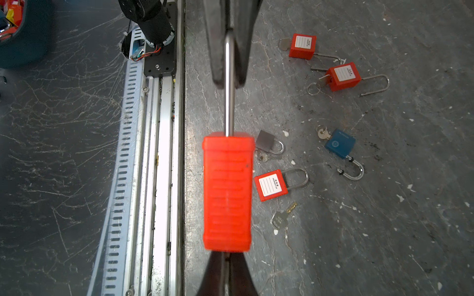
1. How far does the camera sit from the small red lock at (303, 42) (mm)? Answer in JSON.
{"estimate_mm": 333}
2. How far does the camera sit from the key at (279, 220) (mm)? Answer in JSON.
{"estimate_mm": 271}
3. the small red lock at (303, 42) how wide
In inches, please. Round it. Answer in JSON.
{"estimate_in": 2}
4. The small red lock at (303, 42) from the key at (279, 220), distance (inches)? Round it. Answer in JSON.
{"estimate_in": 13}
